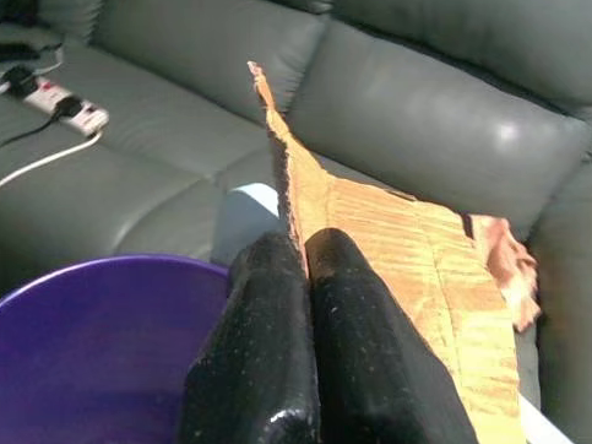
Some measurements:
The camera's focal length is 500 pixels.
What's the depth to the flat orange wrapper seen at (413, 291)?
A: 0.081 meters
B: 0.235 meters
C: 0.400 meters
D: 0.138 meters

D

The point at (316, 180) farther than the point at (296, 356) by?
A: 0.050 meters
B: 0.101 meters
C: 0.416 meters
D: 0.205 meters

B

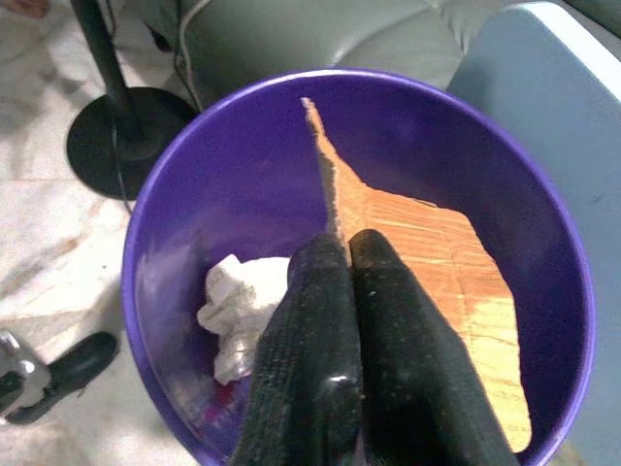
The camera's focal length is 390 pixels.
What's the depth to the purple bin seen at (183, 204)?
A: 0.259 meters
B: 0.488 meters

A

The point at (241, 142) farther than the cardboard scrap seen at (427, 251) by?
A: 0.119 meters
B: 0.228 meters

A

